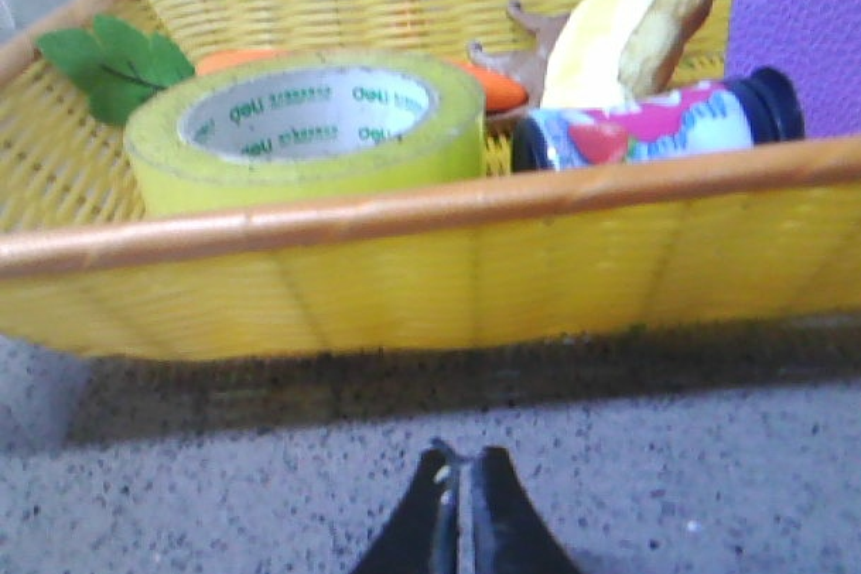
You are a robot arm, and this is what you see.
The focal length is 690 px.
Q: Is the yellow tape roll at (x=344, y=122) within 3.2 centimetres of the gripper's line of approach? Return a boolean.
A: false
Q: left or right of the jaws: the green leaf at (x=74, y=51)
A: Left, as far as I can tell.
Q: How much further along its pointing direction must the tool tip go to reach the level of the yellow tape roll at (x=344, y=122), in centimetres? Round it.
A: It's 17 centimetres.
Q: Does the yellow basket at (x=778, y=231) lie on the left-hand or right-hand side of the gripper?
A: Looks like right.
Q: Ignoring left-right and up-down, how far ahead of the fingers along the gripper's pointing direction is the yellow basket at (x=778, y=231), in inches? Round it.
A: About 2 inches.
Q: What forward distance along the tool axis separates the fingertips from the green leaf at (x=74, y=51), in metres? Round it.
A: Around 0.21 metres forward.
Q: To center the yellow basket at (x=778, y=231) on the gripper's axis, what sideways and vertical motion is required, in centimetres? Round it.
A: It's 7 centimetres right and 3 centimetres up in the gripper's frame.
